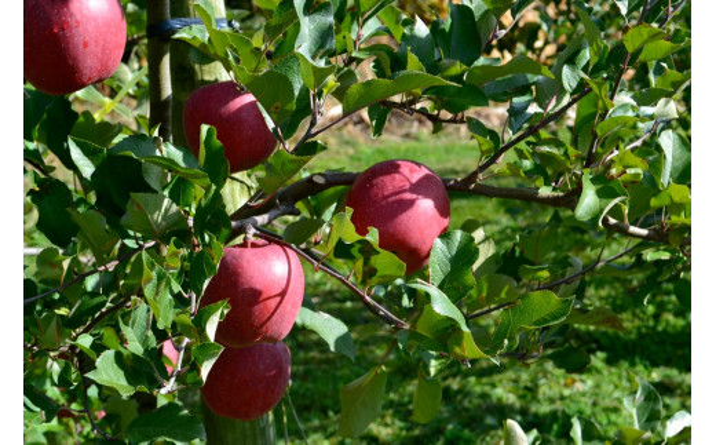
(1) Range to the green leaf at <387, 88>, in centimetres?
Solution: 90.5cm
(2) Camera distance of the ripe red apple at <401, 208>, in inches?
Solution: 38.6in
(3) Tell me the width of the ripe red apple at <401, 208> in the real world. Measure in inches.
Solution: 3.1in
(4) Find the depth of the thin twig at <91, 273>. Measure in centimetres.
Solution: 98.8cm
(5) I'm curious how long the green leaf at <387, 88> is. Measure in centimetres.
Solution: 8.0cm
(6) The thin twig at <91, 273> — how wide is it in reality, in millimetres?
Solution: 4mm
